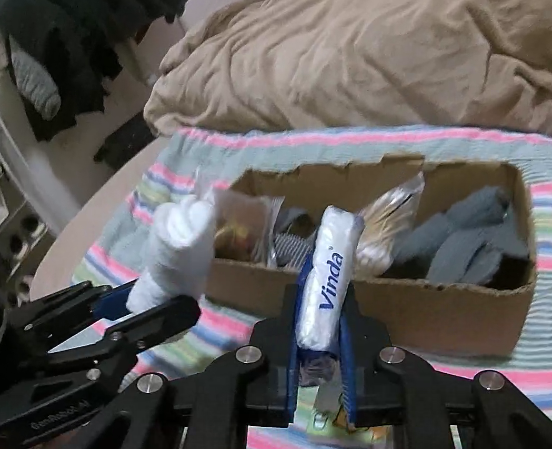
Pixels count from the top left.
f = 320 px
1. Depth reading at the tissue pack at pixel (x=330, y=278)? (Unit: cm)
11.2
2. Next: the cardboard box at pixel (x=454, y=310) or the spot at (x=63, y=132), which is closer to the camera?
cardboard box at pixel (x=454, y=310)
